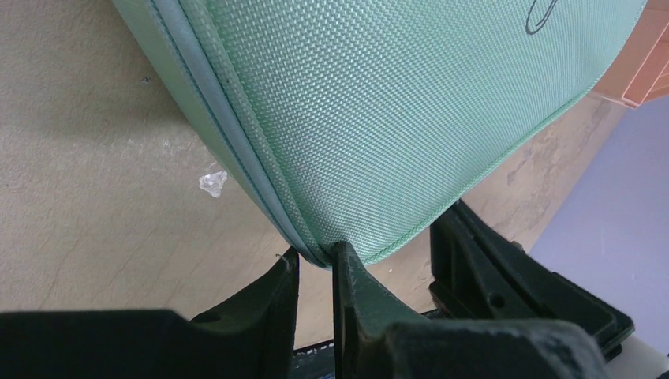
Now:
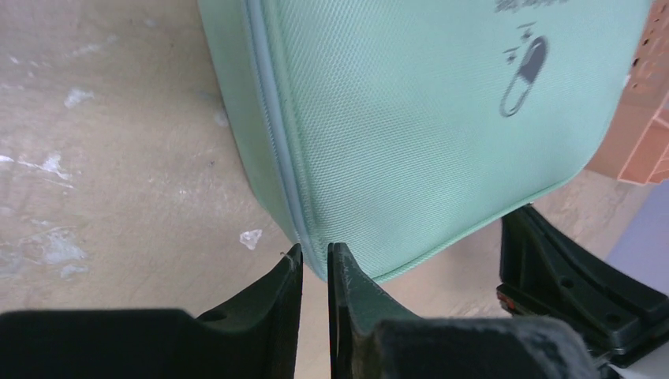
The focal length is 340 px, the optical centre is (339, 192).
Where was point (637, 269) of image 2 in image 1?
[600, 196]
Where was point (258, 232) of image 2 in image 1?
[222, 175]
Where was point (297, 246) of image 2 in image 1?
on the gripper
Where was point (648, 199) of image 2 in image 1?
[616, 127]
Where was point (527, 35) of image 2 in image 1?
out of view
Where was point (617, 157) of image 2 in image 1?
[623, 73]
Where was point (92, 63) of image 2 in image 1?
out of view
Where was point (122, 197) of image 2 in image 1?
[11, 130]
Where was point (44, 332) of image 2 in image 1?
on the gripper
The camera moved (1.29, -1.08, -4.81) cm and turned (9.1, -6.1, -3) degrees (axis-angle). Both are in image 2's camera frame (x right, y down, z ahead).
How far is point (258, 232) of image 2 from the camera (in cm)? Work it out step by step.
Match in image 1: (222, 175)
Lens distortion: small
Without the rotation = (222, 175) rotated by (-9.1, 6.1, 3) degrees = (261, 224)
Shift in y = 224 - 232 = -8 px, too small to triangulate
Depth by eye ≈ 25.1 cm
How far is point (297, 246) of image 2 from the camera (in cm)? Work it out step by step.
Match in image 1: it moves with the camera, so can't triangulate
Depth by eye ≈ 14.0 cm
